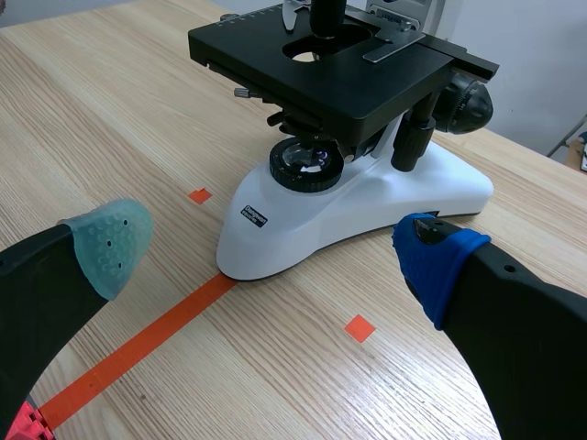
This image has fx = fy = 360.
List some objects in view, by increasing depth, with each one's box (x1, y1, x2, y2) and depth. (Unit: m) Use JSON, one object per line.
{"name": "white and black microscope", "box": [189, 0, 498, 280], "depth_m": 0.196}
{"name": "orange tape strip", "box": [40, 274, 237, 429], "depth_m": 0.246}
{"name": "small orange tape square", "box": [345, 314, 375, 343], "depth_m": 0.305}
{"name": "small orange tape square", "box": [189, 188, 212, 204], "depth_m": 0.391}

